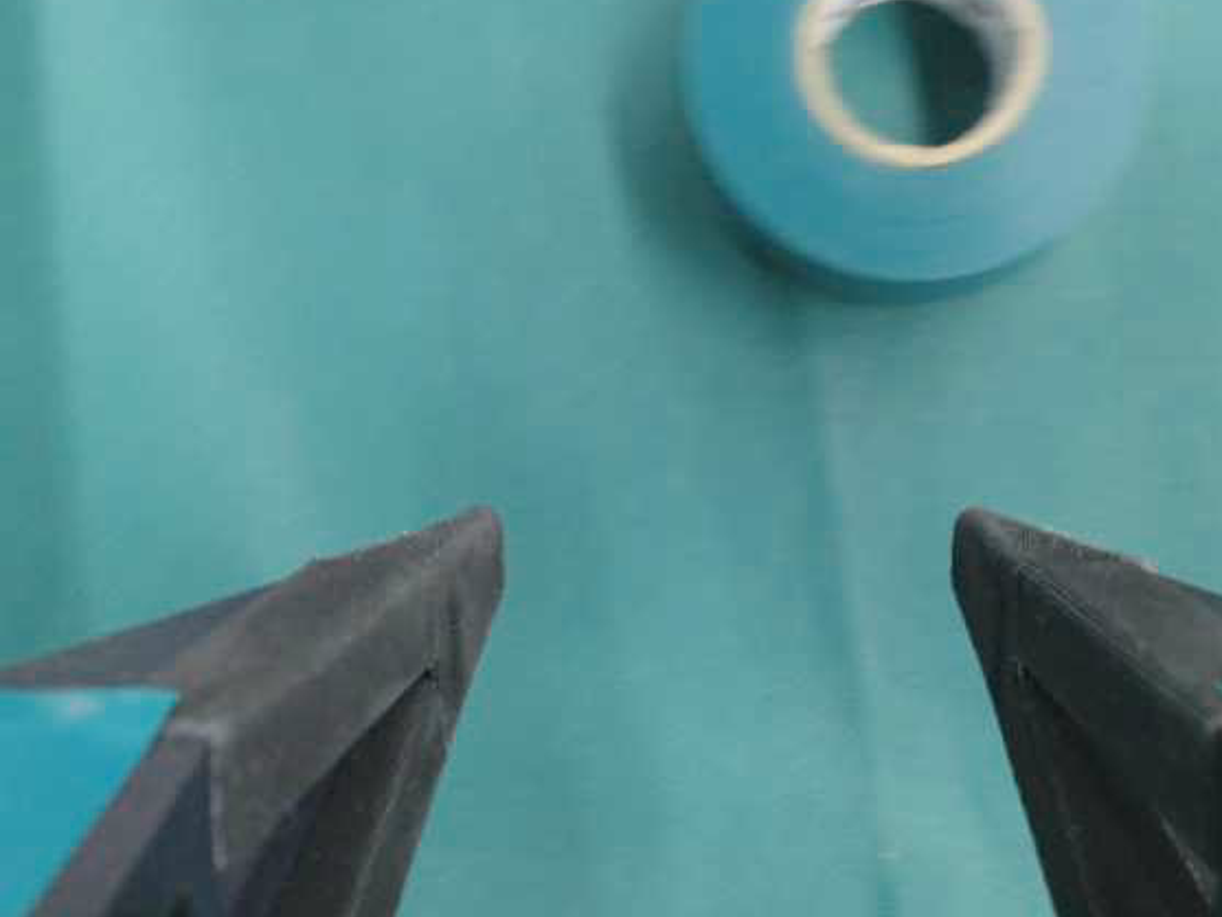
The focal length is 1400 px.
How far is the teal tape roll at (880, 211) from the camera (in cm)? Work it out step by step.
Real size ≈ 6.7 cm
Edges: (694, 129), (1135, 129)
Size in pixels = 1135 − 694 = 441 px
Distance from the camera = focal length × real size ÷ size in pixels = 1400 × 6.7 ÷ 441 = 21.3 cm
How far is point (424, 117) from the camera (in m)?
0.232
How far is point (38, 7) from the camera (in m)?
0.234
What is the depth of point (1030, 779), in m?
0.140
